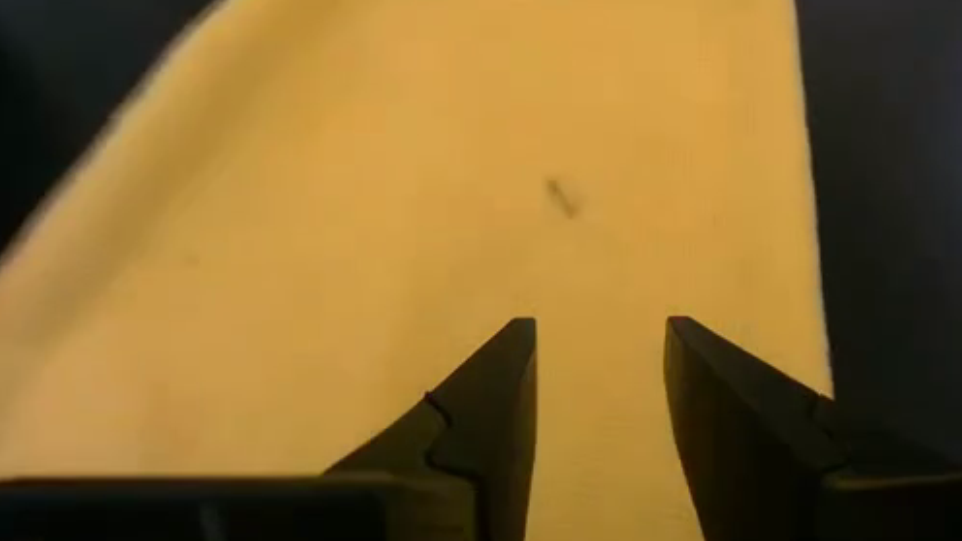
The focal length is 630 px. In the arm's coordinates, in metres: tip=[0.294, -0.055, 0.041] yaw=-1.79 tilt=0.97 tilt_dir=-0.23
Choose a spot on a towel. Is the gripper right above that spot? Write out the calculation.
Towel: at (483, 158)
Going straight down, the gripper lands at: (586, 431)
Gap right in the image ≈ -0.028 m
Gap up in the image ≈ 0.080 m
Image right, in the arm's axes = (cos(yaw), sin(yaw)) = (cos(-1.79), sin(-1.79)) = (-0.217, -0.976)
Image up, in the arm's axes = (-sin(yaw), cos(yaw)) = (0.976, -0.217)
Move = gap right × image right + gap up × image up = -0.028 × (-0.217, -0.976) + 0.080 × (0.976, -0.217) = (0.084, 0.010) m
Target = tip + move = (0.294, -0.055) + (0.084, 0.010) = (0.378, -0.045) m
Distance to move = √(0.084² + 0.010²) = 0.085 m
Lined up (within 0.02 m)? 0.085 ≥ 0.02, so no
